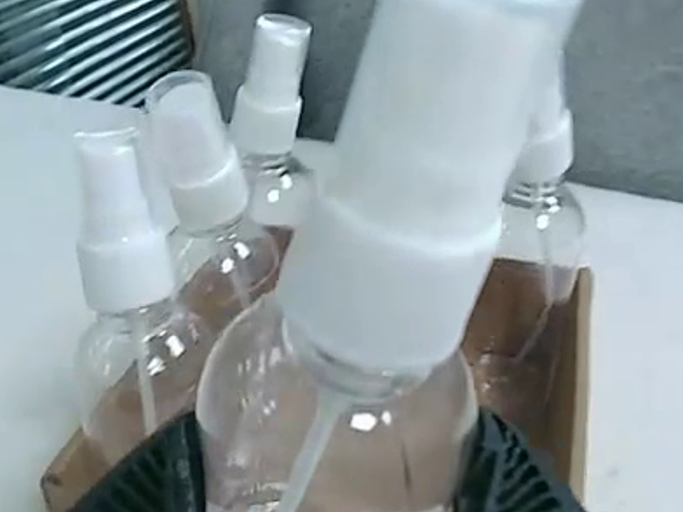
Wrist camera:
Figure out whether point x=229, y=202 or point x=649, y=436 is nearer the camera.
point x=229, y=202
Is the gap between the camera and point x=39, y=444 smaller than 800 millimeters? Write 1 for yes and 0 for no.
1
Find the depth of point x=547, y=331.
about 321 millimeters
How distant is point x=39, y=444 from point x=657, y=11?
about 386 millimeters
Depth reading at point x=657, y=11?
about 443 millimeters
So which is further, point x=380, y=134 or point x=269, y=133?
point x=269, y=133
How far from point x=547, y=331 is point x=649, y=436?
about 56 millimeters
